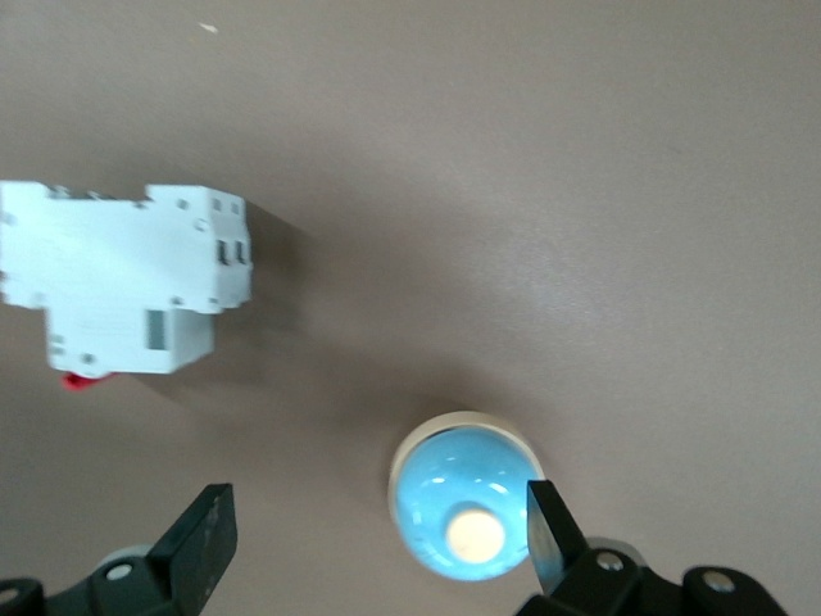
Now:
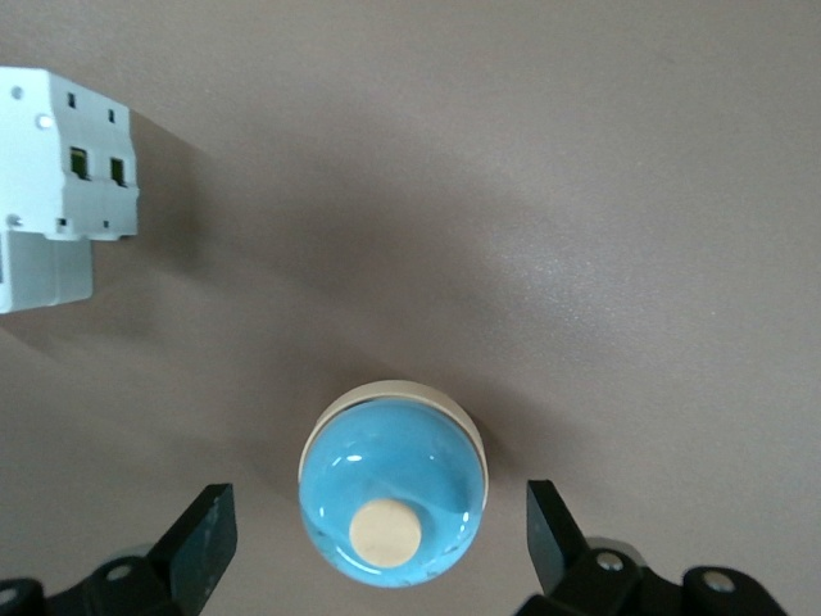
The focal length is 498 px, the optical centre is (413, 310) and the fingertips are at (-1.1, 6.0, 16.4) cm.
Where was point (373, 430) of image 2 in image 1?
[452, 455]
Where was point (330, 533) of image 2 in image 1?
[427, 539]
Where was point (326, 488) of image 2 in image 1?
[420, 504]
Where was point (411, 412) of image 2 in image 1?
[479, 437]
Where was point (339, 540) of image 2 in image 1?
[435, 544]
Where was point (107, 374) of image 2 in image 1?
[225, 415]
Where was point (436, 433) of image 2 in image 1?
[501, 452]
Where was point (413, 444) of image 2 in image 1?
[485, 464]
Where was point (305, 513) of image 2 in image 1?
[402, 525]
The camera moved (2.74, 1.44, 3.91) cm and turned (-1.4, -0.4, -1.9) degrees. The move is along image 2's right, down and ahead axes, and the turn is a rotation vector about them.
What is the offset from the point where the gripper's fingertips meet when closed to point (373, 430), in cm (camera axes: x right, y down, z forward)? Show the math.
Match in image 1: (452, 455)
Lens distortion: small
With the camera's turn undone = (452, 455) rotated by (1.4, 0.4, 1.9) degrees = (451, 443)
Disparity in x = 451 - 373 = 78 px
Pixels from centre = 451 - 413 = 38 px
Depth = (focal length * move right - pixels from centre * move ahead) / disparity = (498 * 2.74 - 38 * 3.91) / 78 = (1364.52 - 148.58) / 78 = 1215.94 / 78 = 15.6 cm
Right of the camera = (x - centre x) * depth / focal length = (373 - 413) * 15.6 / 498 = -1.3 cm
Down from the camera = (y - centre y) * depth / focal length = (430 - 310) * 15.6 / 498 = 3.8 cm
From the fingertips = (right, down, depth) - fingertips = (-1.3, 3.8, 15.6) - (-1.1, 6.0, 16.4) = (-0.2, -2.2, -0.8) cm
Is that point where the fingertips would close? no
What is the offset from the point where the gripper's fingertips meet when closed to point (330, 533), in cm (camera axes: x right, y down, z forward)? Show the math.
Match in image 1: (427, 539)
Lens distortion: small
With the camera's turn undone = (427, 539) rotated by (1.4, 0.4, 1.9) degrees = (423, 525)
Disparity in x = 423 - 330 = 93 px
Pixels from centre = 423 - 413 = 10 px
Depth = (focal length * move right - pixels from centre * move ahead) / disparity = (498 * 2.74 - 10 * 3.91) / 93 = (1364.52 - 39.1) / 93 = 1325.42 / 93 = 14.3 cm
Right of the camera = (x - centre x) * depth / focal length = (330 - 413) * 14.3 / 498 = -2.4 cm
Down from the camera = (y - centre y) * depth / focal length = (533 - 310) * 14.3 / 498 = 6.4 cm
From the fingertips = (right, down, depth) - fingertips = (-2.4, 6.4, 14.3) - (-1.1, 6.0, 16.4) = (-1.3, 0.4, -2.1) cm
Is that point where the fingertips would close? yes
